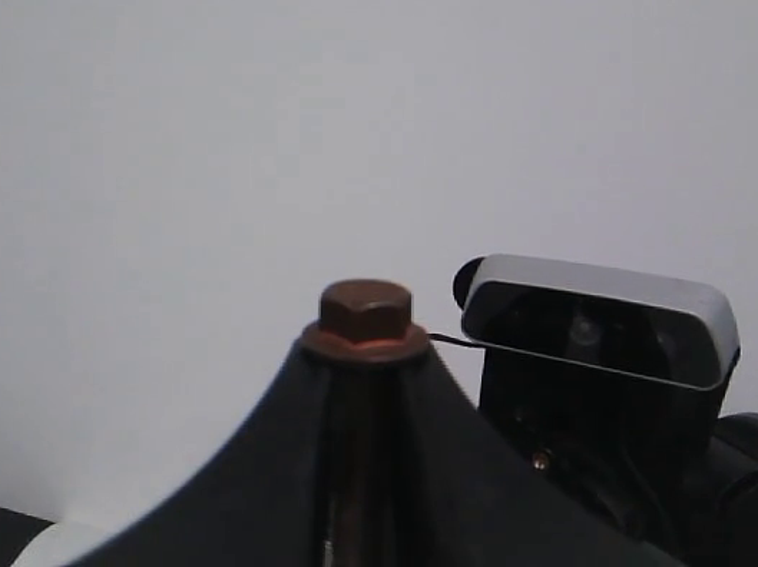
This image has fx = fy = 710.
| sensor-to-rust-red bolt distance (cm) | 10 |
